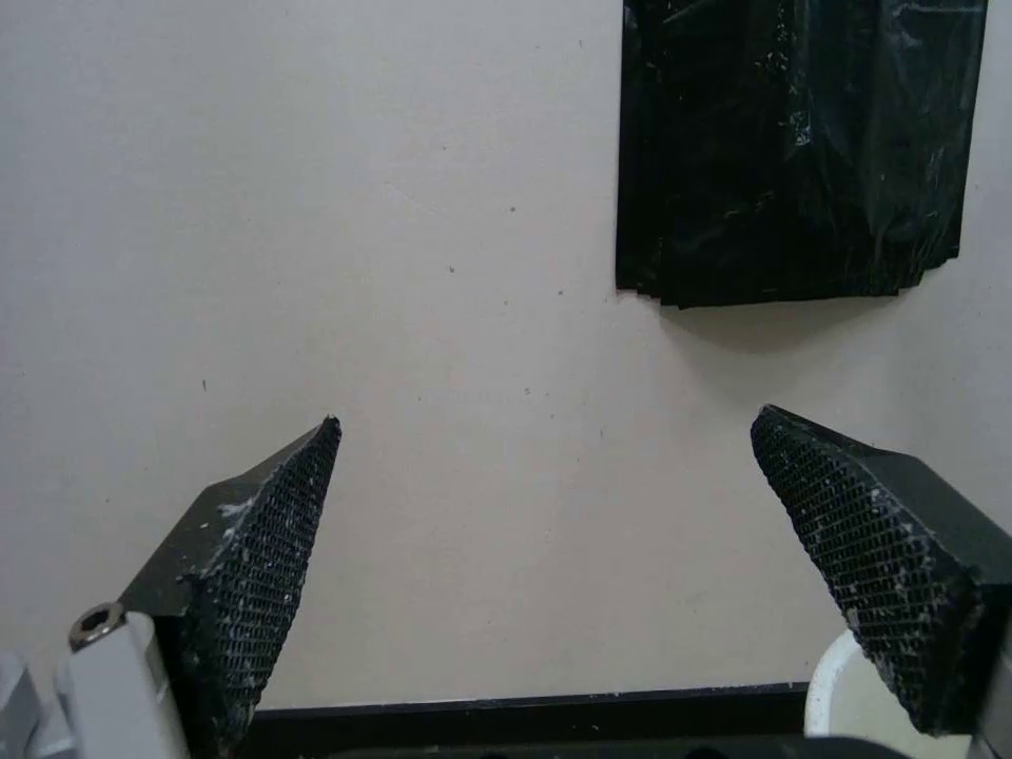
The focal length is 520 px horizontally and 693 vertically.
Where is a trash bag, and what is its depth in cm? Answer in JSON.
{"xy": [796, 146], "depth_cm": 41.6}
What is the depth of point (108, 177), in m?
0.50
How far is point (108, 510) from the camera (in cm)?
55.8
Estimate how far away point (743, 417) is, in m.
0.53
